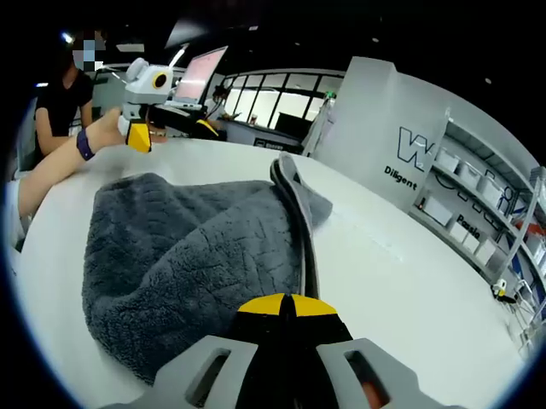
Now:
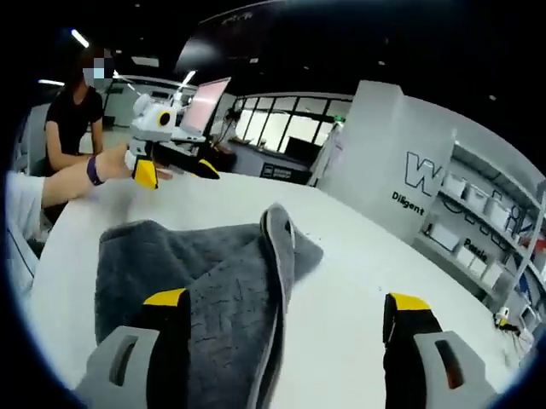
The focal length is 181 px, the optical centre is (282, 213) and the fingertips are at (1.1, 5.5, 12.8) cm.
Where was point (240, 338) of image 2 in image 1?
[267, 283]
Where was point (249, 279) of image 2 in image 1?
[269, 217]
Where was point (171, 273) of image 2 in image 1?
[179, 218]
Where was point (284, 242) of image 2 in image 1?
[298, 187]
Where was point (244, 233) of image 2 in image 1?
[251, 186]
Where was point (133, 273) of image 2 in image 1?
[133, 224]
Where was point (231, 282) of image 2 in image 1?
[251, 219]
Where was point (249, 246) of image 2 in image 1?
[261, 192]
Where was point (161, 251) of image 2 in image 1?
[166, 198]
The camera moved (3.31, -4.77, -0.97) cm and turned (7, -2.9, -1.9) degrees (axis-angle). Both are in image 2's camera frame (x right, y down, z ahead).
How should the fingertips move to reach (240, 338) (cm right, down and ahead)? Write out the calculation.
Match in image 1: (267, 283)
Lens distortion: too large to triangulate
Estimated depth ≈ 14.3 cm
Right of the camera ≈ -4.2 cm
Down from the camera ≈ 12.3 cm
From the fingertips = (right, down, depth) − fingertips = (-4.2, 12.3, 14.3) − (1.1, 5.5, 12.8) = (-5.3, 6.8, 1.5) cm
Between the fingers? no
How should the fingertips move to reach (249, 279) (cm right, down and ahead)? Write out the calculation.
Match in image 1: (269, 217)
Lens distortion: too large to triangulate
Estimated depth ≈ 19.2 cm
Right of the camera ≈ -3.7 cm
Down from the camera ≈ 7.4 cm
From the fingertips = (right, down, depth) − fingertips = (-3.7, 7.4, 19.2) − (1.1, 5.5, 12.8) = (-4.8, 1.9, 6.4) cm
Between the fingers? no
